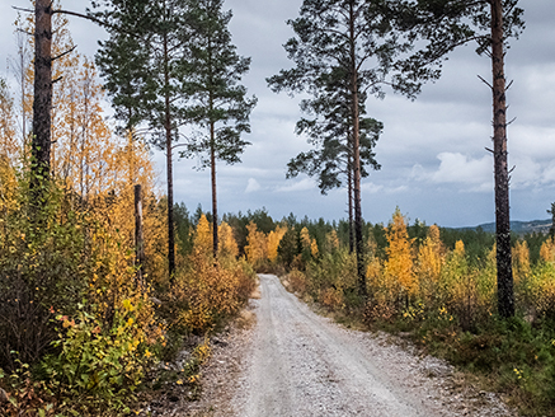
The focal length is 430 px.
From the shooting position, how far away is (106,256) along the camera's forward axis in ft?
19.2

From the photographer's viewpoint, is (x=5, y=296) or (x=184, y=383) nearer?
(x=5, y=296)

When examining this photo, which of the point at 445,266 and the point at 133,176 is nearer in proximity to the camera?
the point at 445,266

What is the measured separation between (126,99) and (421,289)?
12.4 meters

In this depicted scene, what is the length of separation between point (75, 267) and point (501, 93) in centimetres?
934

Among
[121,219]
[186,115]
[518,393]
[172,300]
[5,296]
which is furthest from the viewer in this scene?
[186,115]

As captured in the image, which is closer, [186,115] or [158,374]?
[158,374]

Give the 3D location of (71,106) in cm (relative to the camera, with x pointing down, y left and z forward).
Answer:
(-353, 712, 1452)

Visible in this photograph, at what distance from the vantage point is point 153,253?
18.5 meters

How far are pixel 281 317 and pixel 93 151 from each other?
900cm

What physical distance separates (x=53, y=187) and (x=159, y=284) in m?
11.7

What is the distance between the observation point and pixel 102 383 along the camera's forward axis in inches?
166

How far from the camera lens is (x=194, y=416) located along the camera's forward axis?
257 inches

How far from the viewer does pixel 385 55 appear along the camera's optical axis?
15.5 m

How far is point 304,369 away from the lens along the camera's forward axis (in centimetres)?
910

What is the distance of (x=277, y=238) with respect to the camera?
5287 cm

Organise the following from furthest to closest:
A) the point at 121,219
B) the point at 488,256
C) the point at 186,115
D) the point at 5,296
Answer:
1. the point at 488,256
2. the point at 186,115
3. the point at 121,219
4. the point at 5,296

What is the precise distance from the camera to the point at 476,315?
11080 millimetres

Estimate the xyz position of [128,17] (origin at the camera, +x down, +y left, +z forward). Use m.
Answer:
(-3.70, 2.89, 8.15)

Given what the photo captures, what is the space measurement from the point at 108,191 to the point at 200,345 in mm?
7151

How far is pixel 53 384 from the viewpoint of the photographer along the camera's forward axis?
450 cm

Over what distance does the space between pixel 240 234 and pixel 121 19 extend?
170ft

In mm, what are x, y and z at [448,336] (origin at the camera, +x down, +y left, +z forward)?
(2832, -3789, 10003)
